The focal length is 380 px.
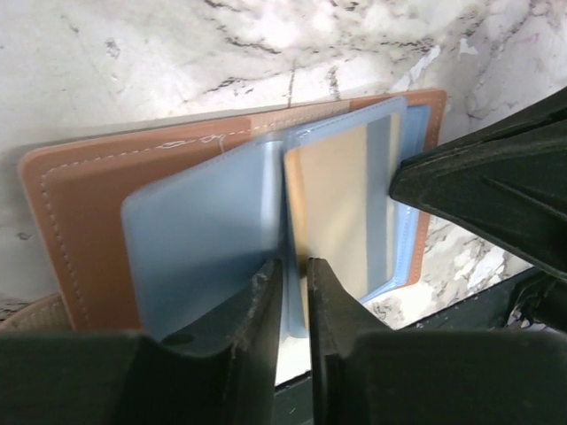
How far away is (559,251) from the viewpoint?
14.1cm

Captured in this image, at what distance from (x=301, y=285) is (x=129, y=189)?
7.9 cm

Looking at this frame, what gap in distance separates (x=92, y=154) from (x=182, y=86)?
29 millimetres

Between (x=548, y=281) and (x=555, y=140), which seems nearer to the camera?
(x=555, y=140)

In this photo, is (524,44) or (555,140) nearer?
(555,140)

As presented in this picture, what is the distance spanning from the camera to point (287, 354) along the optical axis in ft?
0.623

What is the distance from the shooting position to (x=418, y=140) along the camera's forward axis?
169mm

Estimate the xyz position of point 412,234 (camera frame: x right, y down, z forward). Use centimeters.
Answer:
(6.6, 1.1, 19.2)

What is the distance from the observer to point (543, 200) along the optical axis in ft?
0.443

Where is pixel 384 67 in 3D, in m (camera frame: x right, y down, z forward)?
(0.038, -0.055, 0.143)

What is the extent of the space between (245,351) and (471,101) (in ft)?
0.589

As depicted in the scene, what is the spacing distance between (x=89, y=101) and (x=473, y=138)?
13.0 cm

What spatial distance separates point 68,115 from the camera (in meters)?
0.093

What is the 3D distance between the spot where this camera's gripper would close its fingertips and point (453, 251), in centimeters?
15.6

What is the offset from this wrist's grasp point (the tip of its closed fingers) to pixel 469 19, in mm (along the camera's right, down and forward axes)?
(76, -104, 11)

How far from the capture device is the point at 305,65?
12.3 cm

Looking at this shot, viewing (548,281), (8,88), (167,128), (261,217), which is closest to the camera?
(8,88)

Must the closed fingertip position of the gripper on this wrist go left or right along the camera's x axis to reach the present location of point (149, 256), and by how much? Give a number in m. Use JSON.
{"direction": "left", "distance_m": 0.043}

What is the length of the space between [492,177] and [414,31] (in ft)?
0.209

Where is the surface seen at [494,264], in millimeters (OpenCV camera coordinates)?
(186, 46, 322)

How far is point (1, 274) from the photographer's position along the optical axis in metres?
0.099

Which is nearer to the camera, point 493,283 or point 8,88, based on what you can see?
point 8,88

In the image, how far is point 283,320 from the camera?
17.0 centimetres

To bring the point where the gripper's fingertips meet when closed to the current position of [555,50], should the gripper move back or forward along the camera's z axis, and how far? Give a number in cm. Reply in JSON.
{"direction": "forward", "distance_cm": 7.0}

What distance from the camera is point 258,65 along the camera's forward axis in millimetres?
114

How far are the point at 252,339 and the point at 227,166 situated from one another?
5.7cm

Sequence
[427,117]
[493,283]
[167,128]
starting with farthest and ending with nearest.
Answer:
[493,283], [427,117], [167,128]
